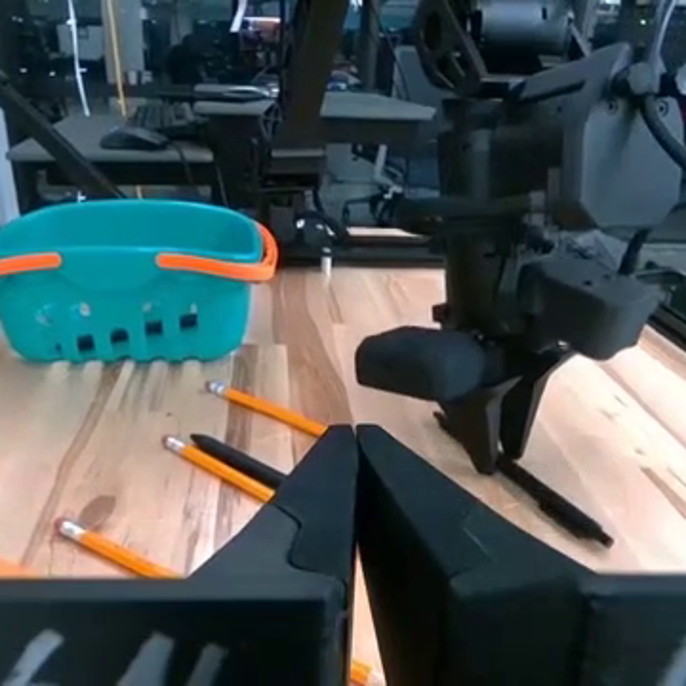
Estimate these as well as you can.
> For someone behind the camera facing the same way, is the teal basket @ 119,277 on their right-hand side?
no
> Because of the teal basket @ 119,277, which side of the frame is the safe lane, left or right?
right
